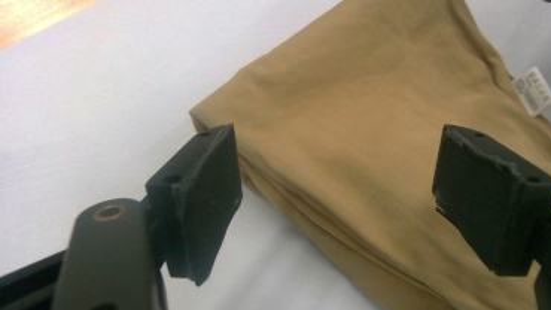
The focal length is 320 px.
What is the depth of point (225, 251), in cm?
15.5
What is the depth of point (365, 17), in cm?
18.9
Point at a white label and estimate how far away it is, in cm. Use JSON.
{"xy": [536, 90], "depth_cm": 19.7}
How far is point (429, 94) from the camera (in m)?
0.194
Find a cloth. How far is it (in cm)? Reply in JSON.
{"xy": [338, 149], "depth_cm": 16.7}
